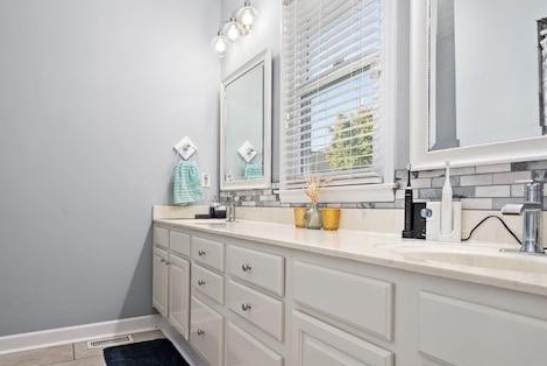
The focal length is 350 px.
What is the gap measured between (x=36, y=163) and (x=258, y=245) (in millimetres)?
1846

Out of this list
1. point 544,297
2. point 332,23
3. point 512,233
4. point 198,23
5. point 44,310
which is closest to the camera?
point 544,297

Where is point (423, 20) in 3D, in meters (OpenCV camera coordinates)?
(0.57, -0.62, 1.41)

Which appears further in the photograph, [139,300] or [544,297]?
[139,300]

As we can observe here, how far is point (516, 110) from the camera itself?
1.15 meters

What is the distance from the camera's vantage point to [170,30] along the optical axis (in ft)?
9.04

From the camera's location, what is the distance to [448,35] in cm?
136

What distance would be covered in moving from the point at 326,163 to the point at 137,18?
191cm

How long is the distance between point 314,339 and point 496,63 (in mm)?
1060

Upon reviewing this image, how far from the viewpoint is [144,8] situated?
266 centimetres

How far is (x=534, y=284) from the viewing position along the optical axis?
0.57 meters

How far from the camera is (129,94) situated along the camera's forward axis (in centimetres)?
257

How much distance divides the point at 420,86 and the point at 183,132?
1887 mm

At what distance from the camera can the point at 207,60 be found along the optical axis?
2.91m

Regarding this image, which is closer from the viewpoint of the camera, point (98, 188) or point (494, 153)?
point (494, 153)

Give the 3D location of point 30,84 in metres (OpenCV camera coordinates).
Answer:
(-1.64, -0.66, 2.24)

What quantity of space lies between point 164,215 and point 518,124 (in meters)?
2.25

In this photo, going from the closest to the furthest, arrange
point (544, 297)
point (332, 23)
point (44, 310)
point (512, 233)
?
point (544, 297) < point (512, 233) < point (332, 23) < point (44, 310)

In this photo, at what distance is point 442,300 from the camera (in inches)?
27.7

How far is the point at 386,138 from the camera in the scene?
154 centimetres

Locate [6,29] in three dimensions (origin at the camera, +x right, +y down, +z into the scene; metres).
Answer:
(-1.75, -1.00, 2.18)

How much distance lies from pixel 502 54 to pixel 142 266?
2454mm

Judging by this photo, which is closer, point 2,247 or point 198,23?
point 2,247
